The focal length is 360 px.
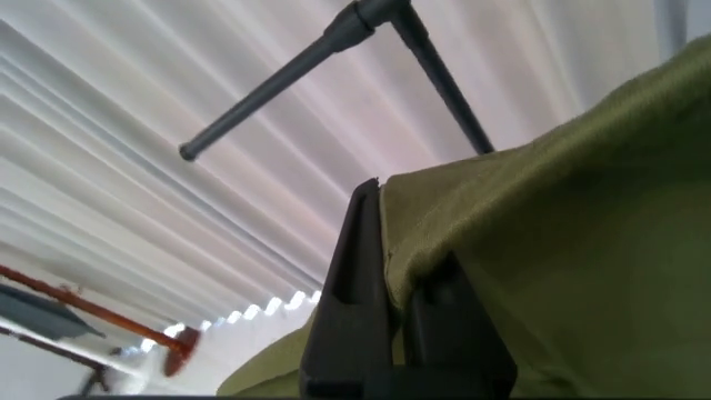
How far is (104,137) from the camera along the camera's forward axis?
1177mm

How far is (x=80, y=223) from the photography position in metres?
1.543

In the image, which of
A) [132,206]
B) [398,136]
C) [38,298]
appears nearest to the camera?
[398,136]

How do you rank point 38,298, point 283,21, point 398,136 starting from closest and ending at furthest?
point 283,21
point 398,136
point 38,298

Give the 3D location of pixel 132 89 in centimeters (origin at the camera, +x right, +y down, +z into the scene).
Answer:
(-62.8, -32.1, 102.3)

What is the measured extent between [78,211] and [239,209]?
2.342 ft

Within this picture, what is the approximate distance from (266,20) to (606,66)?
2.772 ft

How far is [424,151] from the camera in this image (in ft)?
3.746

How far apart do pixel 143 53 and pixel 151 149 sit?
0.353 m

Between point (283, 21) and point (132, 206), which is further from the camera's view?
point (132, 206)

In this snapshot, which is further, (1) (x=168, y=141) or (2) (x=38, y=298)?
(2) (x=38, y=298)

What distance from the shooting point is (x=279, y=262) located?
1.621 m

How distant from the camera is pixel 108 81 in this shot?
3.329 ft

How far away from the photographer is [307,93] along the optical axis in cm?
101.0

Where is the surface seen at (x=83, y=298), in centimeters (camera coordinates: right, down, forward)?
(-151.3, 54.8, 201.0)

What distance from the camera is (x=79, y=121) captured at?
3.759 ft

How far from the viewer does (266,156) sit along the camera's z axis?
1.188 meters

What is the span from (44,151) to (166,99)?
0.610m

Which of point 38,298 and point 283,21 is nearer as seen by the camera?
point 283,21

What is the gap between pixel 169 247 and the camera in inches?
63.35

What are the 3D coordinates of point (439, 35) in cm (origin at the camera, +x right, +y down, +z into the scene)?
(20.9, -39.8, 85.7)

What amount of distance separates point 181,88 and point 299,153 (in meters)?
0.387

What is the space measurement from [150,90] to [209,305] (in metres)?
1.291
